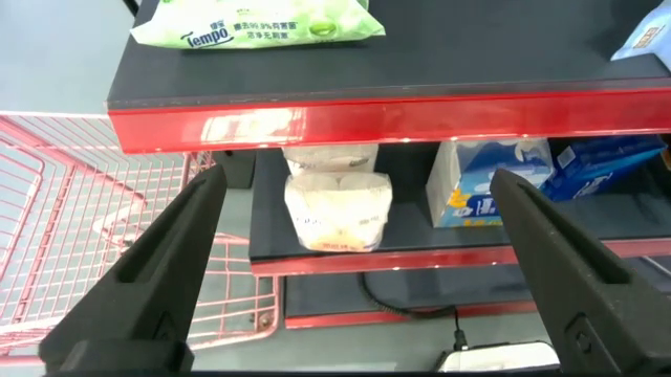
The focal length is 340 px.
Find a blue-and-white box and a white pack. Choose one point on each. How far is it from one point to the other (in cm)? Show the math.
Blue-and-white box: pixel (469, 160), depth ≈ 48.6 cm
White pack: pixel (339, 202), depth ≈ 51.6 cm
Offset across the image ≈ 19.4 cm
Depth offset = 51.6 - 48.6 = 3.0 cm
Distance = √(offset across the image² + depth offset²) = √(19.4² + 3.0²) = 19.6 cm
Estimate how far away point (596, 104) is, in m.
0.264
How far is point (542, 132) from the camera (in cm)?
27.7
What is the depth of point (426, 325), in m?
1.055
